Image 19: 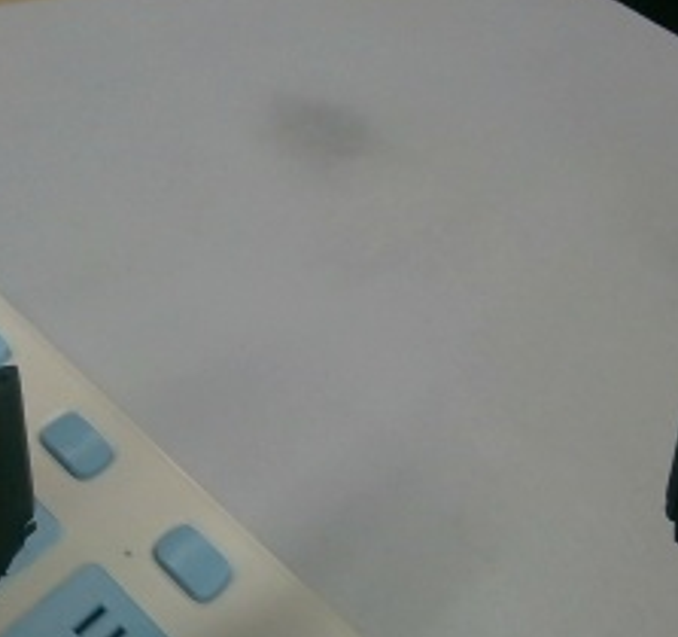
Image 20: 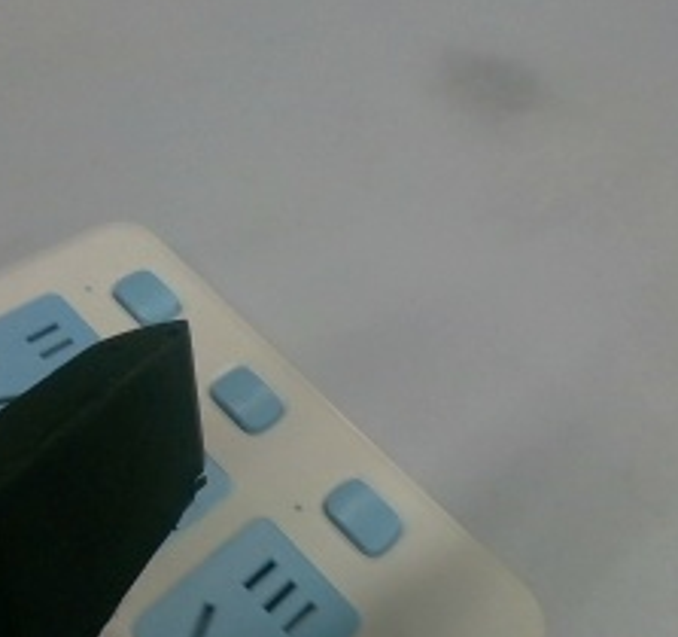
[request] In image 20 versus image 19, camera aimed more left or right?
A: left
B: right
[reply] A
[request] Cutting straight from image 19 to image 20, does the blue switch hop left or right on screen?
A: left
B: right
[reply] B
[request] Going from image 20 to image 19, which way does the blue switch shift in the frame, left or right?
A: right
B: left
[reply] B
